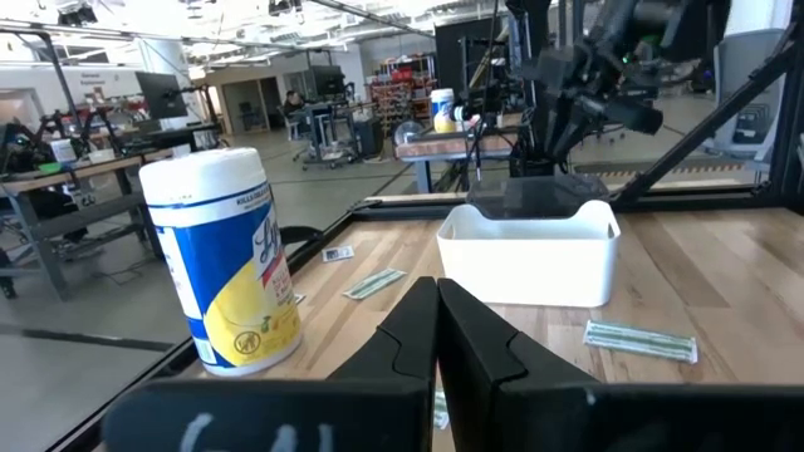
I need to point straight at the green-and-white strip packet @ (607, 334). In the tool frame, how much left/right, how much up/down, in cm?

Aligning the claw with the green-and-white strip packet @ (607, 334) in the gripper frame takes 18.0 centimeters right and 16.9 centimeters down.

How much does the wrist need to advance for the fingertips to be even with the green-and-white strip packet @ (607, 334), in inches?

The green-and-white strip packet @ (607, 334) is 9.1 inches ahead.

